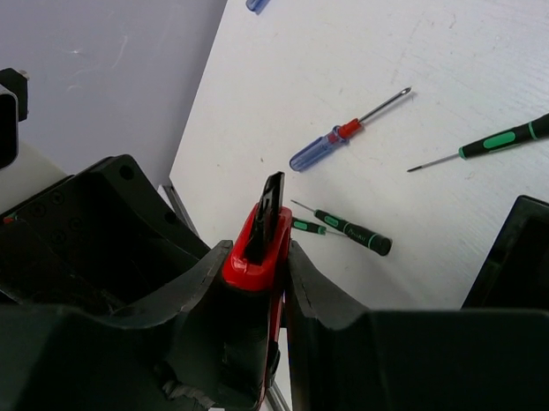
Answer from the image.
> Farther one, the spot at pixel x=510, y=357 or the spot at pixel x=256, y=26?
A: the spot at pixel x=510, y=357 B: the spot at pixel x=256, y=26
B
> What's the depth to the blue-and-red screwdriver at x=322, y=147?
A: 14.9 in B: 26.0 in C: 45.2 in
A
> Camera-to-spot at pixel x=142, y=135 range?
A: 52.6 in B: 27.0 in
B
> For the log: distance between the blue-and-red screwdriver at x=322, y=147 and the spot at pixel x=510, y=357?
A: 20.4 in B: 29.7 in C: 14.1 in D: 43.2 in
C
> Distance from camera: which is greater, the spot at pixel x=216, y=345 or the spot at pixel x=188, y=28?
A: the spot at pixel x=188, y=28 B: the spot at pixel x=216, y=345
A
> I'd like the distance from the camera to the spot at pixel x=329, y=277.
A: 29.0 in B: 4.1 in C: 7.9 in D: 15.2 in
D
> please estimate depth for the spot at pixel x=404, y=366
A: 0.6 in B: 1.2 in
B
> Distance between the spot at pixel x=256, y=26 and the spot at pixel x=404, y=366 please
A: 21.7 in B: 100.2 in C: 46.6 in
A
